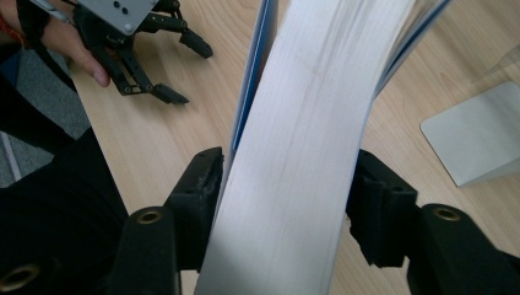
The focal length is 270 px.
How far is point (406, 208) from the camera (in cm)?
7.0
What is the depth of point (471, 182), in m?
0.297
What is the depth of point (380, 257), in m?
0.074
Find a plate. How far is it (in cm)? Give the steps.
Position in the image: (478, 141)
Edge pixels: (466, 99), (501, 175)
Apparent span = √((501 - 466)² + (175 - 99)²) = 84 px
Physical span ≈ 9.5 cm
Distance from the camera = focal length × physical span / apparent span = 270 × 9.5 / 84 = 30.5 cm
